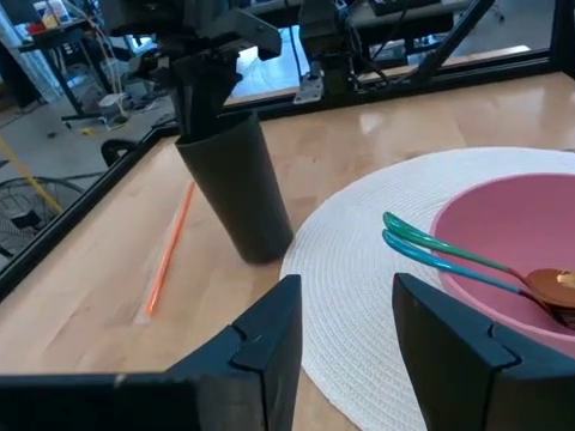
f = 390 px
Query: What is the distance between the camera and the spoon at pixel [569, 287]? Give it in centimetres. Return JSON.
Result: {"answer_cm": 25.0}
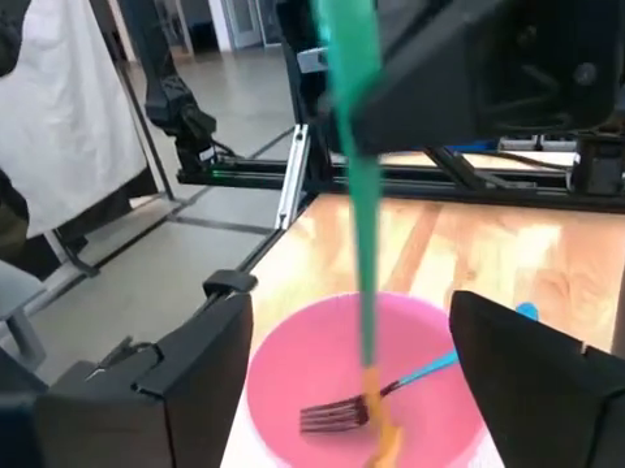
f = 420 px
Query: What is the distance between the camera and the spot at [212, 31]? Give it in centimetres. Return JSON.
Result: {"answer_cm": 558.0}
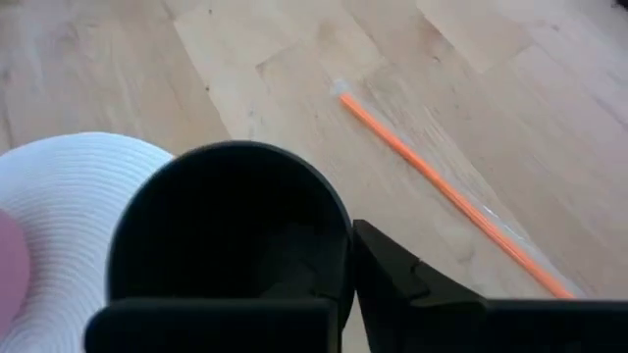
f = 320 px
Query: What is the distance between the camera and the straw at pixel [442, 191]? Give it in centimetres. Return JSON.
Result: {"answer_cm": 21.4}
